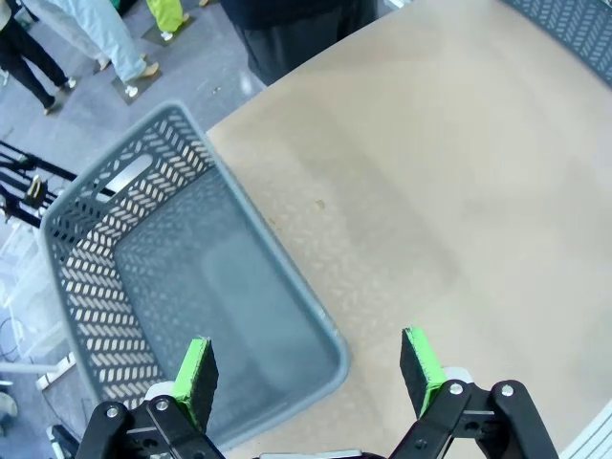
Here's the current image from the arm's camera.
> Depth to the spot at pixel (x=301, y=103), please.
Depth: 0.431 meters.
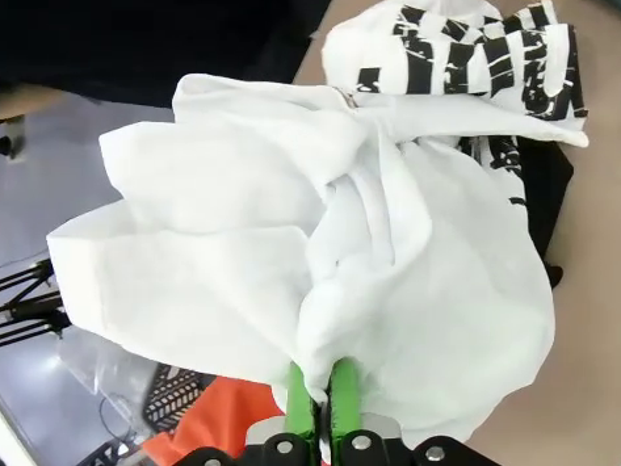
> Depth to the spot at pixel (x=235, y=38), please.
Depth: 0.618 meters.
